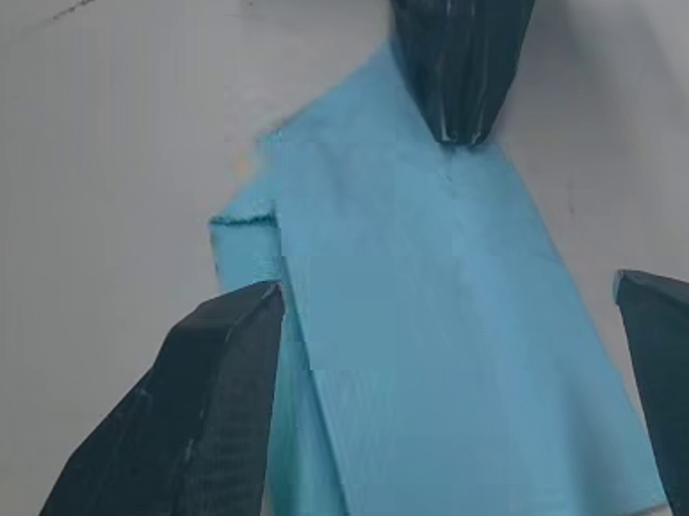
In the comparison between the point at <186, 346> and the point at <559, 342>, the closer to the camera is the point at <186, 346>.
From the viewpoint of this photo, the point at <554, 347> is 14 cm away.
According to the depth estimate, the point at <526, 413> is 13 cm from the camera.
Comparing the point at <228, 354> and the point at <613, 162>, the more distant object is the point at <613, 162>.
